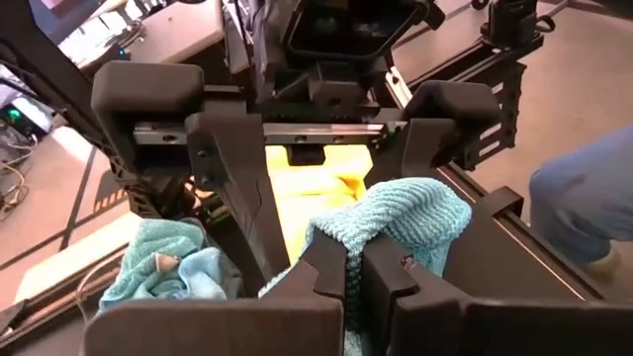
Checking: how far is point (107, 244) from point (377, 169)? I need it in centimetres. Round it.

58 centimetres

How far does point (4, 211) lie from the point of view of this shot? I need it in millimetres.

2912 millimetres

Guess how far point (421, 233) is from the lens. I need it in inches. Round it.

4 inches

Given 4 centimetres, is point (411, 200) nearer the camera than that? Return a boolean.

false

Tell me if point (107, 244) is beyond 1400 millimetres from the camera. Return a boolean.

false

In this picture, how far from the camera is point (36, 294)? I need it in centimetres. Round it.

54 centimetres

